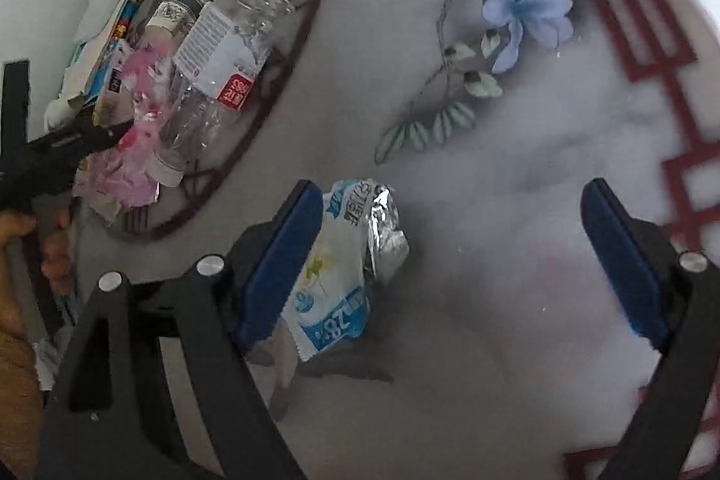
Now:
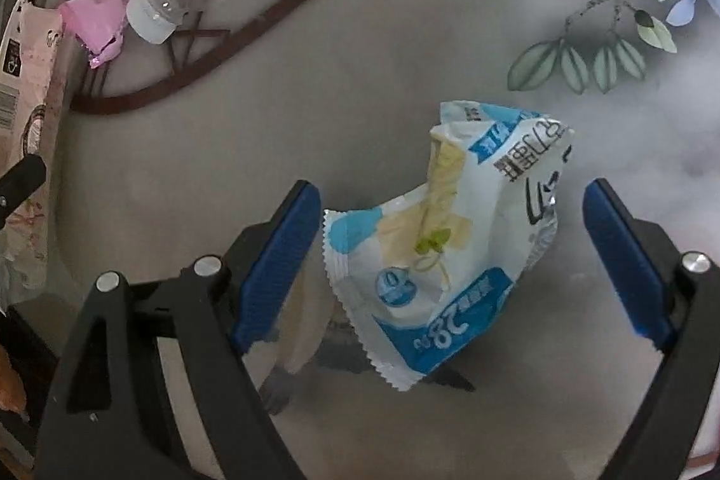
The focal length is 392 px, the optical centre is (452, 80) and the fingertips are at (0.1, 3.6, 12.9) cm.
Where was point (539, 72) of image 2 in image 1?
[394, 146]
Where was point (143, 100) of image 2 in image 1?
[174, 226]
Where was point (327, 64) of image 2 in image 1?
[272, 176]
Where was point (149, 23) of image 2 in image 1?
[164, 174]
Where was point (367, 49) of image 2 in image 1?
[292, 161]
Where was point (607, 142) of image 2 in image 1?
[447, 183]
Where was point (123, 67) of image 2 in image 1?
[157, 207]
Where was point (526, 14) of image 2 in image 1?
[383, 107]
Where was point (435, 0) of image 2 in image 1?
[327, 116]
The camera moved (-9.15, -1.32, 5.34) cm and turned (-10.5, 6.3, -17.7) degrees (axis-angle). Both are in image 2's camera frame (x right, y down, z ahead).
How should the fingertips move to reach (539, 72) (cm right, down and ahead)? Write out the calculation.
Match in image 1: (394, 146)
Lens distortion: small
With the camera's turn undone = (394, 146) rotated by (10.5, -6.3, 17.7) degrees = (344, 48)
Disparity in x = 344 − 539 = -195 px
Pixels from centre = 344 − 452 = -108 px
Depth = (focal length × move right − pixels from centre × move ahead) ÷ disparity = (392 × (-9.15) − (-108) × 5.34) ÷ (-195) = (-3586.8 − (-576.72)) ÷ (-195) = -3010.08 ÷ (-195) = 15.4 cm
Right of the camera = (x − centre x) × depth ÷ focal length = (539 − 452) × 15.4 ÷ 392 = 3.4 cm
Down from the camera = (y − centre y) × depth ÷ focal length = (72 − 80) × 15.4 ÷ 392 = -0.3 cm
Offset = (right, down, depth) − fingertips = (3.4, -0.3, 15.4) − (0.1, 3.6, 12.9) = (3.3, -3.9, 2.5) cm
Between the fingers? no
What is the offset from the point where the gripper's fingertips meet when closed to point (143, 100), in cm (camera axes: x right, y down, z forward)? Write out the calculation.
Match in image 1: (174, 226)
Lens distortion: too large to triangulate
Estimated depth ≈ 16.2 cm
Right of the camera ≈ -16.6 cm
Down from the camera ≈ 1.1 cm
Offset = (right, down, depth) − fingertips = (-16.6, 1.1, 16.2) − (0.1, 3.6, 12.9) = (-16.7, -2.5, 3.3) cm
Between the fingers? no
